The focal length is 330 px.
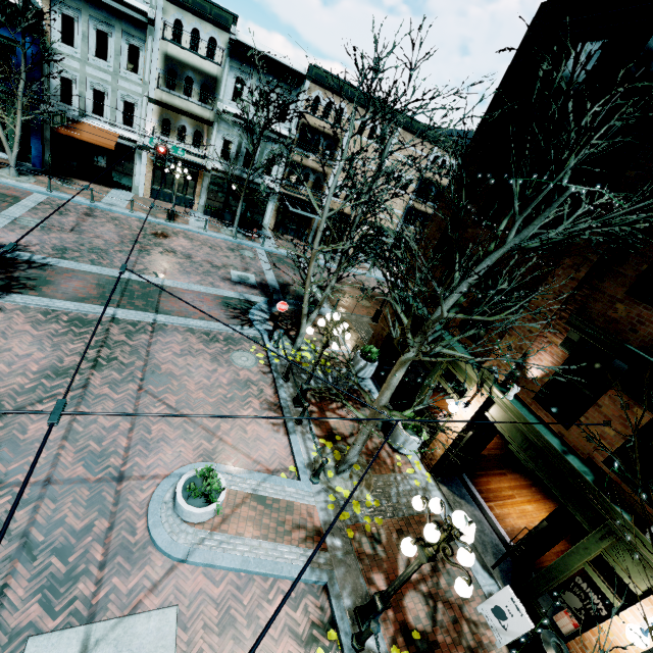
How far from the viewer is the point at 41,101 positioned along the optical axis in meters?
19.3

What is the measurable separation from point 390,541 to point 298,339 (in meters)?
7.82

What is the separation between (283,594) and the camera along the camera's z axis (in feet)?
21.5

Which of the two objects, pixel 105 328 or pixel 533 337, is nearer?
pixel 533 337

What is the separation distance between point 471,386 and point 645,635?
5.47m

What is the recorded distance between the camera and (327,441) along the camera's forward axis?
1022cm

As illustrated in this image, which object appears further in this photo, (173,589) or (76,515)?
(76,515)

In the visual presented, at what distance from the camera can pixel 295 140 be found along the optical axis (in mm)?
24578

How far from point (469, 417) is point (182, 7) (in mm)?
26486

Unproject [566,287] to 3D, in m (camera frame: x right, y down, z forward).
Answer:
(5.55, -0.91, 7.54)

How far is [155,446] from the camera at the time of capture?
26.9 ft

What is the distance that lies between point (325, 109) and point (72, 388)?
24.5m

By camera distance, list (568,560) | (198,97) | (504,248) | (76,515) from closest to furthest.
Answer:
(504,248) < (76,515) < (568,560) < (198,97)

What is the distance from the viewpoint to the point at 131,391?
9.30 metres

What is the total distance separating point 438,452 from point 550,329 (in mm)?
4965

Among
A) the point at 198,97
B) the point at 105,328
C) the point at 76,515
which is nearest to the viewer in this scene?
the point at 76,515

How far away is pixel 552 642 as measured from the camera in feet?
21.7

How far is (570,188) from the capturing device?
17.1 ft

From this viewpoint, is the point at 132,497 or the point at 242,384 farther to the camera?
the point at 242,384

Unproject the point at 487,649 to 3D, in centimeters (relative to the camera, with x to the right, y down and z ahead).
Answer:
(341, 686, 694)

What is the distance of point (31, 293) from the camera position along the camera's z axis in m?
11.2

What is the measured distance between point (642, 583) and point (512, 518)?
4.43 m

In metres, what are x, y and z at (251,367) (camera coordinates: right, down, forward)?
(-2.77, 1.53, 12.06)
